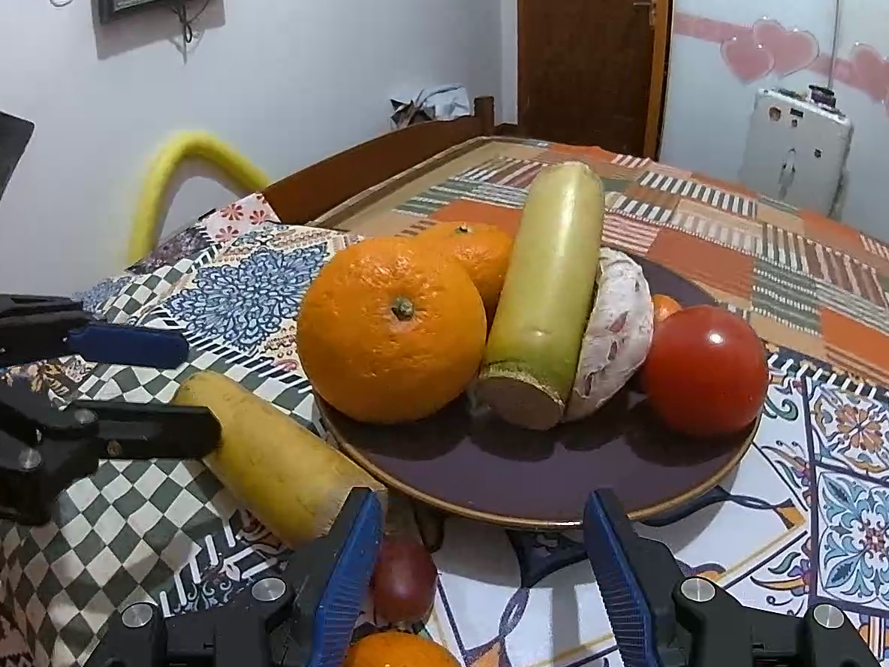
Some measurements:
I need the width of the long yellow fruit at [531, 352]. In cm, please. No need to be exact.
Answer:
3 cm
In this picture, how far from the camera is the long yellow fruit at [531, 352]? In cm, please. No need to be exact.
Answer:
16 cm
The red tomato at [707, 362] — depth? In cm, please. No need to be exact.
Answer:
14 cm
